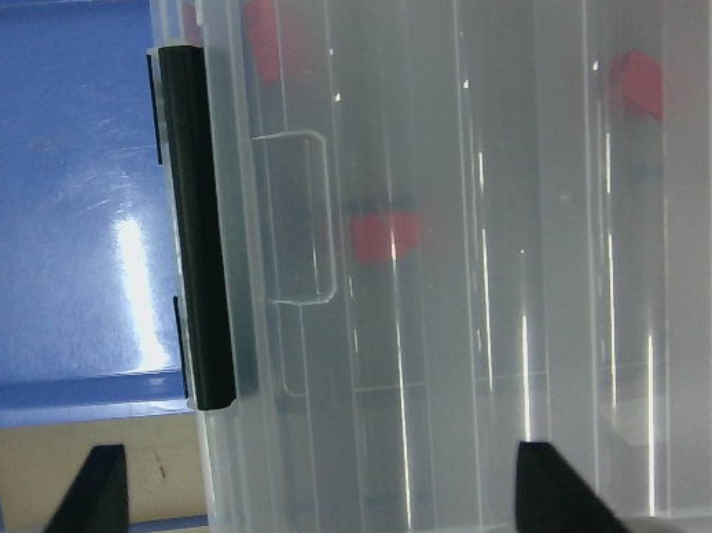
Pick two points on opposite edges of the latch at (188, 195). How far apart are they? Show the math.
Physical size ≈ 17.7 cm
Endpoints: (174, 44), (210, 410)
Size in pixels = √((210 − 174)² + (410 − 44)²) = 368 px
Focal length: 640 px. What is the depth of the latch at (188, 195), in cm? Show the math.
Depth = focal length × physical size / size in pixels = 640 × 17.7 / 368 = 30.8 cm
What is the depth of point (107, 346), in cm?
48.8
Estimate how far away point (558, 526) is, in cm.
12.3
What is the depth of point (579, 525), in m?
0.115
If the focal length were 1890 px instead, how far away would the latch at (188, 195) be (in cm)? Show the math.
Depth = focal length × physical size / size in pixels = 1890 × 17.7 / 368 = 90.9 cm
